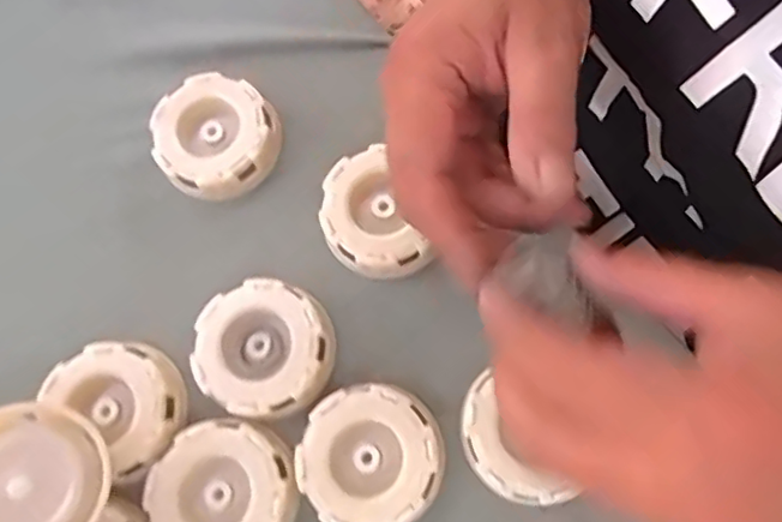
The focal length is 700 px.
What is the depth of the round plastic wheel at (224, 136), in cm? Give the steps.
Edge pixels: (150, 135), (283, 135)
Real span ≈ 6.8 cm
Span in the image = 283 - 150 = 133 px
Distance from the camera = focal length × real span / span in the image = 700 × 6.8 / 133 = 35.8 cm
